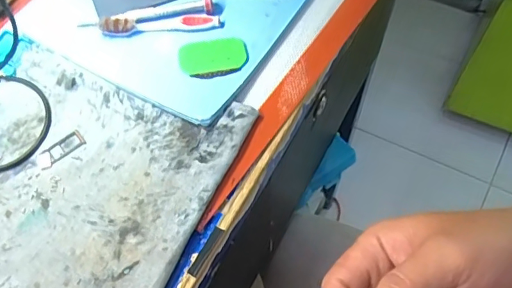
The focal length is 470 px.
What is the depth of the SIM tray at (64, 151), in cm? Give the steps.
Edges: (37, 165), (81, 135)
Actual span across the view ≈ 4.3 cm
Span in pixels = √((81 - 37)² + (165 - 135)²) = 53 px
Distance from the camera = focal length · actual span / span in pixels = 470 · 4.3 / 53 = 38.1 cm
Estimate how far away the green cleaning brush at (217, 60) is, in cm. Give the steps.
Edges: (178, 63), (248, 53)
Actual span across the view ≈ 6.0 cm
Span in pixels = √((248 - 178)² + (63 - 53)²) = 71 px
Distance from the camera = focal length · actual span / span in pixels = 470 · 6.0 / 71 = 39.7 cm
